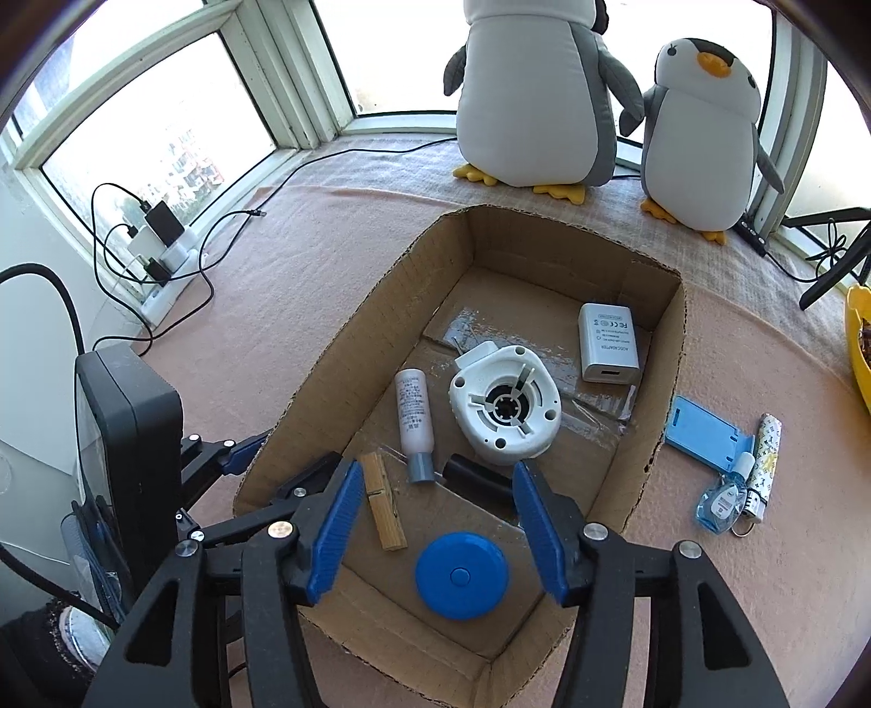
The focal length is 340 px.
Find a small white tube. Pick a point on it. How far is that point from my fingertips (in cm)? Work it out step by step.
Where the fingertips would meet: pixel (440, 471), depth ≈ 12.9 cm
Small white tube: pixel (412, 399), depth ≈ 20.2 cm
Forward = object depth − fingertip depth = 20.2 − 12.9 = 7.3 cm
Right of the fingertips ≈ -1.6 cm
Down from the fingertips ≈ -2.4 cm
Distance = √(forward² + right² + down²) = √(7.3² + (-1.6)² + (-2.4)²) = 7.8 cm
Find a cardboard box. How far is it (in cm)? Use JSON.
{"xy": [506, 276], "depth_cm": 25.2}
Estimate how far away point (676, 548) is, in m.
0.062
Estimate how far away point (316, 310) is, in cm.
28.4
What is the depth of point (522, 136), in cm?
25.8
